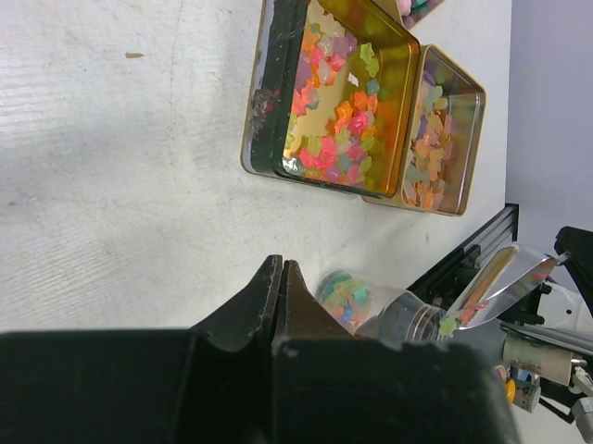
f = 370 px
Q: Is the separation between pixel <510, 45> and the camera under 1600 millimetres?
A: Yes
Q: Is the bare table at <111, 185> set back farther from the camera than pixel <82, 388>?
A: Yes
Q: Pixel <18, 142> vs pixel <583, 263>, which is nearer the lens?
A: Pixel <18, 142>
Q: depth check: pixel <576, 350> beyond pixel <460, 73>?
A: Yes
Q: Please give distance of the bare table at <111, 185> from pixel <460, 73>. [mm]
A: 431 millimetres
